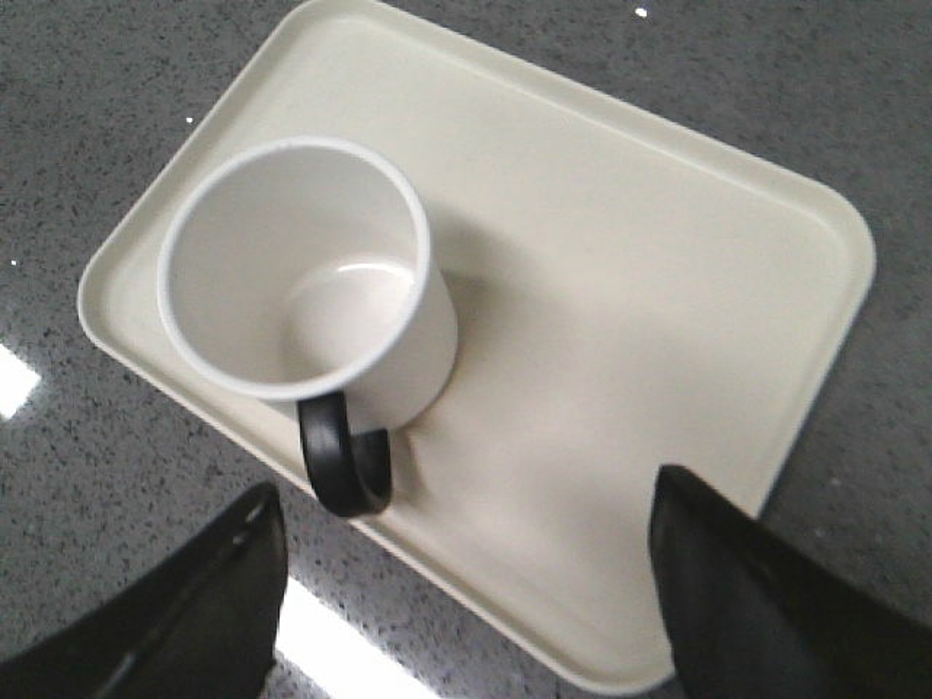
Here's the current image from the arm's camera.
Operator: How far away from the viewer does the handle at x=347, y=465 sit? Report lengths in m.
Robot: 0.224 metres
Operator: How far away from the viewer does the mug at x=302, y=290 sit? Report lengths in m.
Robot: 0.303 metres
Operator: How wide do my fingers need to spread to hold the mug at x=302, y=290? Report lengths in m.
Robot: 0.080 metres
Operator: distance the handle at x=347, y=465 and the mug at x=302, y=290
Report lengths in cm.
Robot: 10.5 centimetres
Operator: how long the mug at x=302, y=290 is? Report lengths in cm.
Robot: 11.7 centimetres
